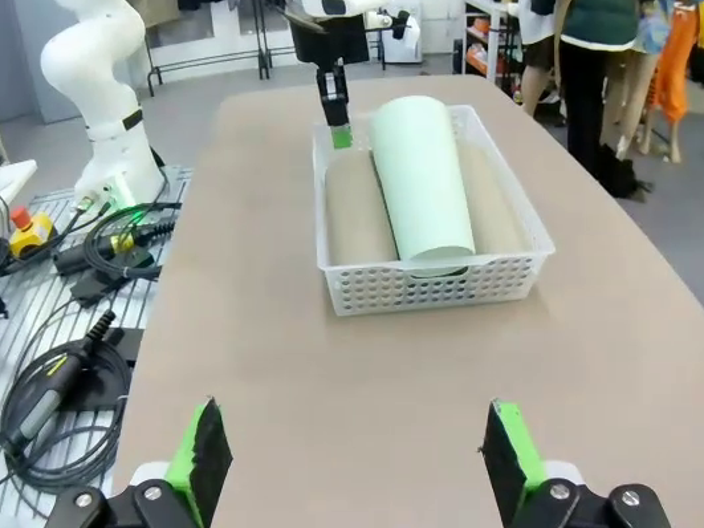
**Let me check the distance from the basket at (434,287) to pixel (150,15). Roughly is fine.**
3.7 meters

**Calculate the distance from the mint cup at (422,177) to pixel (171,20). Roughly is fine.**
3.8 meters

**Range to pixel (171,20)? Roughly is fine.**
3.3 meters

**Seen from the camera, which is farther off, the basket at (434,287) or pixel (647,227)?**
pixel (647,227)

